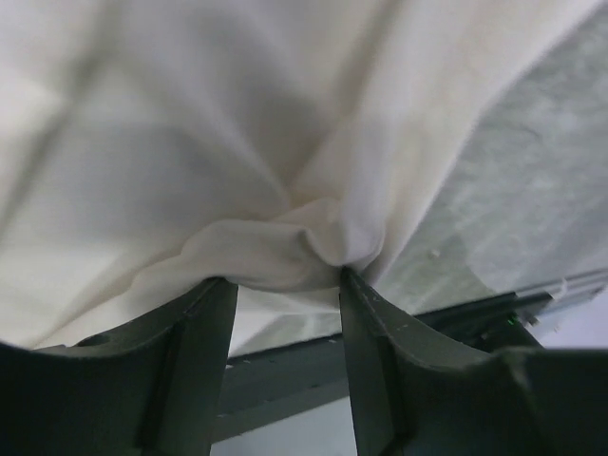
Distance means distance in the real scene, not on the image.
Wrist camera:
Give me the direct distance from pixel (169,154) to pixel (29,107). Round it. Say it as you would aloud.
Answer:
four centimetres
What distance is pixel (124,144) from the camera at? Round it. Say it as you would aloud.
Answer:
eleven centimetres
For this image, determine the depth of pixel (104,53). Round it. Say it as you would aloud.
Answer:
nine centimetres
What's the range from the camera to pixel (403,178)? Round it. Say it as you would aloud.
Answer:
eighteen centimetres
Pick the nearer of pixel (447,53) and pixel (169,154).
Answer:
pixel (169,154)
